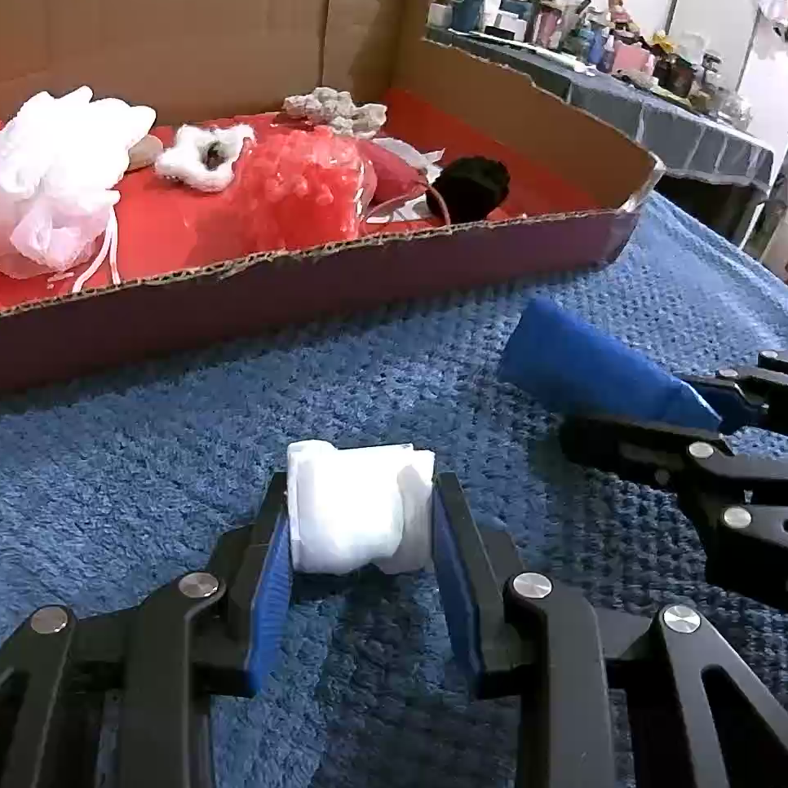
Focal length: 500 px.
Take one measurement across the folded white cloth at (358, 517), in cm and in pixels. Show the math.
Actual size ≈ 3.0 cm
Endpoints: (356, 570), (361, 448)
Size in pixels = √((361 - 356)² + (570 - 448)²) = 122 px
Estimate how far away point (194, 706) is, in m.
0.051
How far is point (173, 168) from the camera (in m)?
0.241
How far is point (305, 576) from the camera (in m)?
0.118
